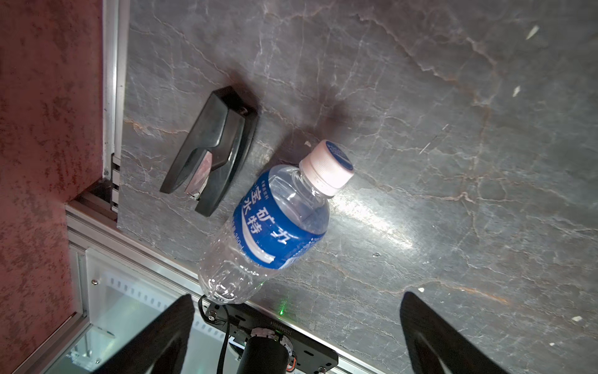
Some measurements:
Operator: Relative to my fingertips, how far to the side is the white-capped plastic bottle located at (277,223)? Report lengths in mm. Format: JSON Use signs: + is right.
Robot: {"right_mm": -12}
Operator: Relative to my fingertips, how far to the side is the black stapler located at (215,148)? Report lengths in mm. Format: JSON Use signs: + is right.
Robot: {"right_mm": -61}
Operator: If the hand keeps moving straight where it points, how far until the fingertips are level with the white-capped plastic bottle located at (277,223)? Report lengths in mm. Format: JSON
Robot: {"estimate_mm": 44}
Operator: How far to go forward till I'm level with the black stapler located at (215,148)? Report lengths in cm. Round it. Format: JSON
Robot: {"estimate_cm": 9}
